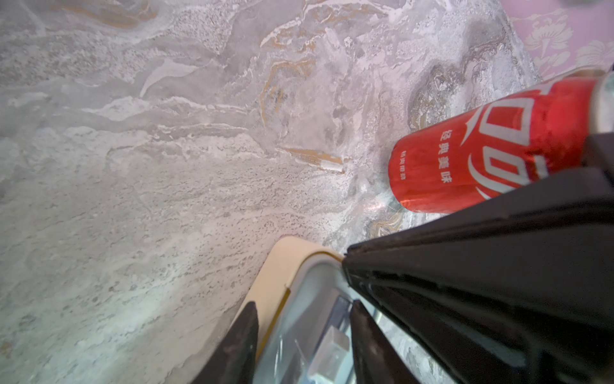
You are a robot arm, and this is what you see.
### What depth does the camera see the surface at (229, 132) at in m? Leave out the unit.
0.149

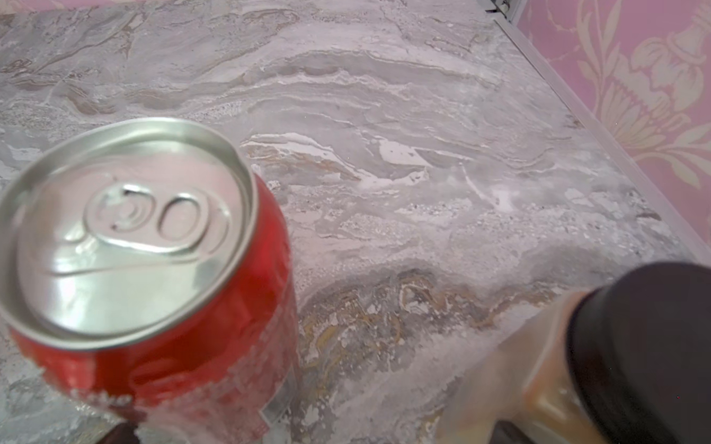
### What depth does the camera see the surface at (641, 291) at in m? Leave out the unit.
0.084

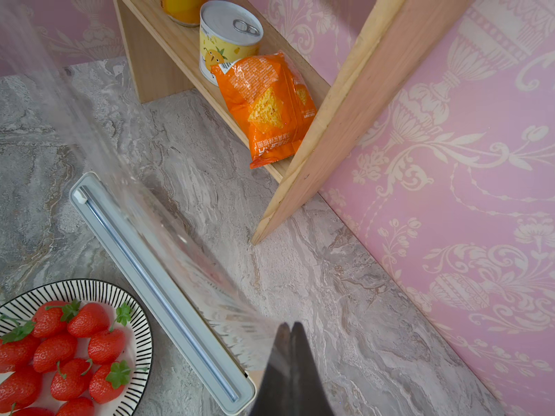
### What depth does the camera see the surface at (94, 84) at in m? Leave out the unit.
0.510

